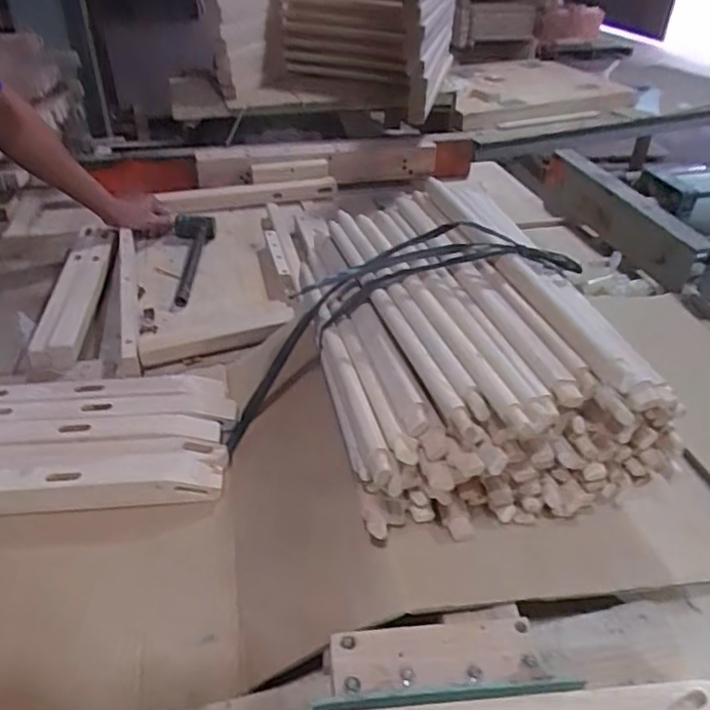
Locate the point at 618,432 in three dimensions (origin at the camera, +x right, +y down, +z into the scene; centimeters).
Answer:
(23.1, 6.8, 53.0)

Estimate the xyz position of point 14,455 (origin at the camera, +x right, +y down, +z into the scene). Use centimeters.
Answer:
(-39.4, 11.6, 70.0)

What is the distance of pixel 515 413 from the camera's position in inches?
18.39

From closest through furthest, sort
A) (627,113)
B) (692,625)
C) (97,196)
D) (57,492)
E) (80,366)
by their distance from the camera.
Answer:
(692,625) < (57,492) < (80,366) < (97,196) < (627,113)

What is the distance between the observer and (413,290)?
2.061 ft

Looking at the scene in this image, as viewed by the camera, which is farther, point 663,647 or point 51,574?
point 51,574

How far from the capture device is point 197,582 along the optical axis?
25.64 inches

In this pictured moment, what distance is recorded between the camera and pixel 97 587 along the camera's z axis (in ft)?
2.08

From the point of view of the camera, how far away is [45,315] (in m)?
0.97

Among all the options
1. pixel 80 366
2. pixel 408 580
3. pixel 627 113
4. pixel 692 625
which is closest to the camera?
pixel 408 580

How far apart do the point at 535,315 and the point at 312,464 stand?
0.914 ft

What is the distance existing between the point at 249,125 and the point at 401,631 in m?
1.19

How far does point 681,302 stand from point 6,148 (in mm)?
1147

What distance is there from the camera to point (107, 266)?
1053mm

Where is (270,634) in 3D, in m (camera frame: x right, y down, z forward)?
(-0.078, 0.257, 0.556)

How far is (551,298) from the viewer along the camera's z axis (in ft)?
2.01

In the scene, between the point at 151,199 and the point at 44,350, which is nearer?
the point at 44,350

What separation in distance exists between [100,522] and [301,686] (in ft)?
0.98

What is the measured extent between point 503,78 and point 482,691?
2.02 meters

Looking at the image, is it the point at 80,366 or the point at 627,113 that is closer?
the point at 80,366

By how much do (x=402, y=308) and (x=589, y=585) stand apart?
316 mm

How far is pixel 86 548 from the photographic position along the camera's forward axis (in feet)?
2.15

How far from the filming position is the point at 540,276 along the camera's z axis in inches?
25.62
